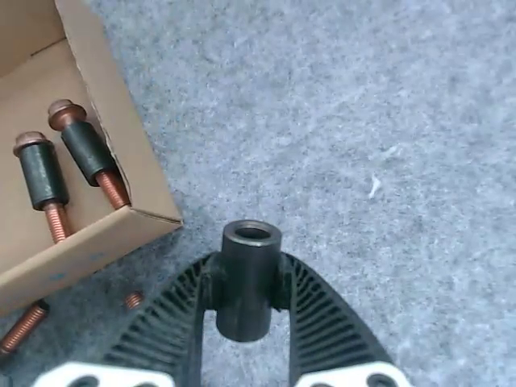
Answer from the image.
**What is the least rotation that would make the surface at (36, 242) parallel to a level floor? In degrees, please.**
1 deg.

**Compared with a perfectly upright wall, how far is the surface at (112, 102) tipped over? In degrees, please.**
3 deg.

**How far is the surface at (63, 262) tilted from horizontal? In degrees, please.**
88 deg.

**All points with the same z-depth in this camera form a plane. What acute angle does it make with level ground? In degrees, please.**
16 deg.

